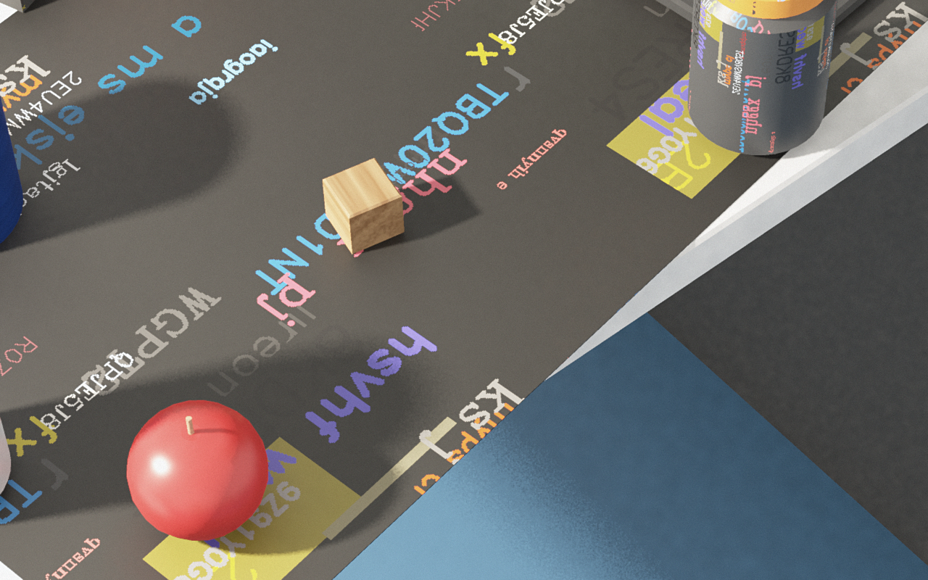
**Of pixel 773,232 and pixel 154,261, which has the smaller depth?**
pixel 154,261

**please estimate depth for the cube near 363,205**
1.24 meters

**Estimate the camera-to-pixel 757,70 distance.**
1.24 meters

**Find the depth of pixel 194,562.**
1.15 meters

